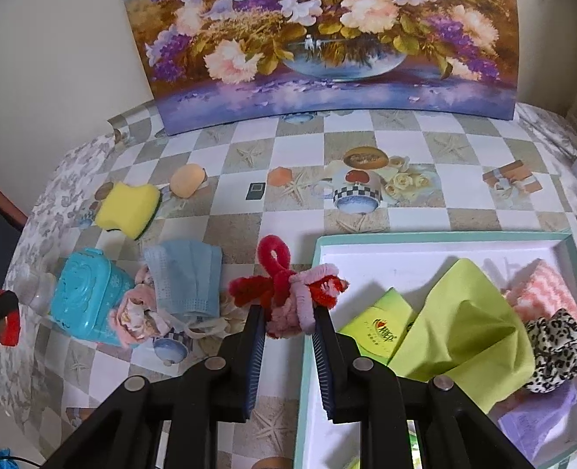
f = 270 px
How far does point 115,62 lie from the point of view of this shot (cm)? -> 38.3 centimetres
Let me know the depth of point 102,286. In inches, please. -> 7.4 inches
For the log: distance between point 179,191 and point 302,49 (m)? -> 0.253 metres
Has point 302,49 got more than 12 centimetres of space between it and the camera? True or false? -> true
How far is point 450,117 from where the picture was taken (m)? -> 0.310 metres
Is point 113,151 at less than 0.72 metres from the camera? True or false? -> true
